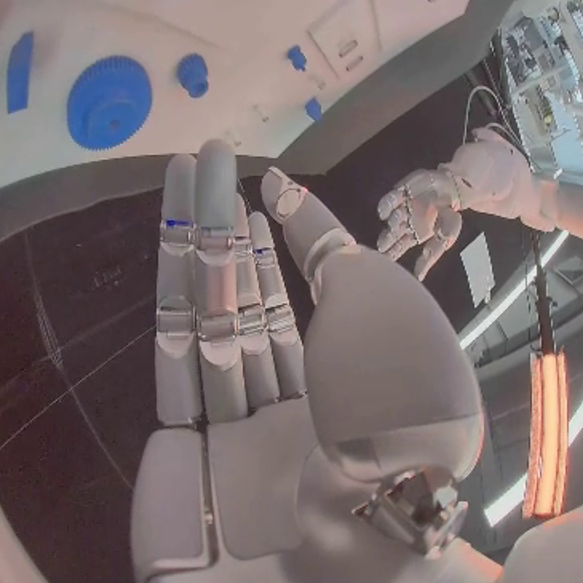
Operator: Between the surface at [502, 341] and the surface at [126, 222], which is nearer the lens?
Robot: The surface at [126, 222].
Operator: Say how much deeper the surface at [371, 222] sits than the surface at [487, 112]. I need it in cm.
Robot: 52.2 cm.
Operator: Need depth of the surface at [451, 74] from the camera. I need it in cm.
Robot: 36.3 cm.
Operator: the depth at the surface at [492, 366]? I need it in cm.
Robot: 211.7 cm.
